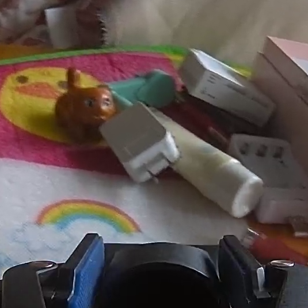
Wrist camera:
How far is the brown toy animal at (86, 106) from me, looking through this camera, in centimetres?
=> 27.5 centimetres
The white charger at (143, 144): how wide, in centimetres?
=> 3.4 centimetres
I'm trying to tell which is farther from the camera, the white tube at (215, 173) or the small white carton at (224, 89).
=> The small white carton
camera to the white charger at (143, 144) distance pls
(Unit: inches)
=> 10.1 inches
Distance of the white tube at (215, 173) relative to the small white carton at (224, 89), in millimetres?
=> 94 millimetres
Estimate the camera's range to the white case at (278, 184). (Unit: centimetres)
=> 27.6 centimetres
